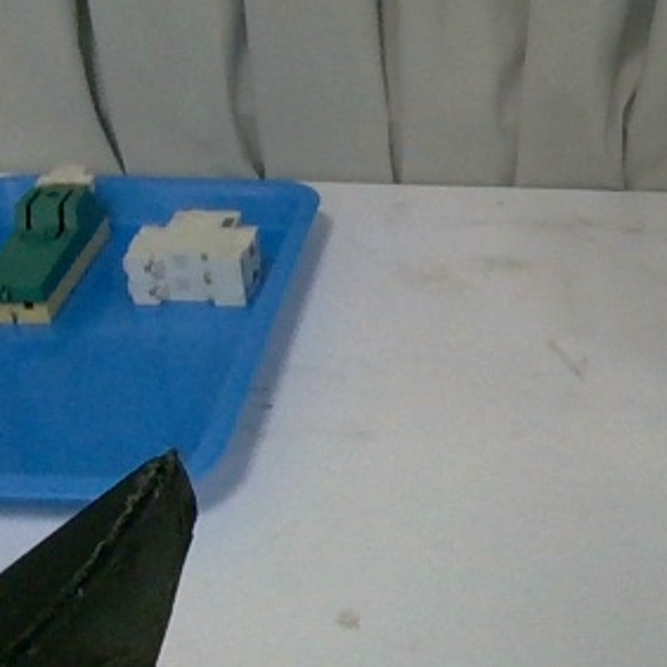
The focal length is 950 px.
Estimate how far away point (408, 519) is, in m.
0.458
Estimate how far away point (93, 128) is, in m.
0.751
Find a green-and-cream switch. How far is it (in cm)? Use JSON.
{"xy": [39, 251], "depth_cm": 60.9}
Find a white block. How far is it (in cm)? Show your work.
Location: (195, 261)
Edge pixels: (126, 255), (258, 259)
Size in the image = sqrt((258 - 126)**2 + (259 - 255)**2) = 132 px
Actual size ~ 8.3 cm
Distance from the camera = focal length * actual size / size in the image = 950 * 8.3 / 132 = 59.7 cm
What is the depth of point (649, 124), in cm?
72.7
